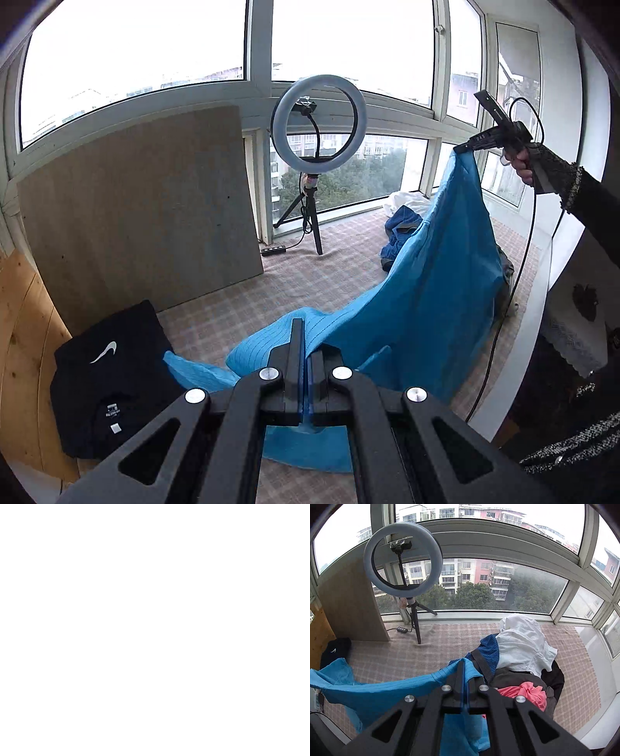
1. Checking: how far is the spot at pixel column 351, row 379 from my camera right now? Roughly is fine. Don't use digits.
eight centimetres
2. What is the depth value of the spot at pixel column 398, row 156? Roughly is fine. Don't use digits.
ninety centimetres
3. Find the distance between the spot at pixel column 152, row 199 and the camera. Roughly is fine. Don't use digits.
thirty-nine centimetres
4. Let me know the depth of the spot at pixel column 494, row 226. Roughly is fine. Don't use digits.
ninety centimetres
5. If I'm looking through this camera, how far away is the spot at pixel column 189, row 209? Roughly is fine. Don't use digits.
forty-four centimetres
6. Which is closer: the spot at pixel column 441, row 150, the spot at pixel column 128, row 341?
the spot at pixel column 128, row 341
7. how far the spot at pixel column 398, row 156 from the spot at pixel column 441, row 150
Roughly is fine. Don't use digits.
forty centimetres
8. distance from the spot at pixel column 128, row 341 to the spot at pixel column 494, row 226? Roughly is fine. Don't use digits.
one hundred forty-one centimetres
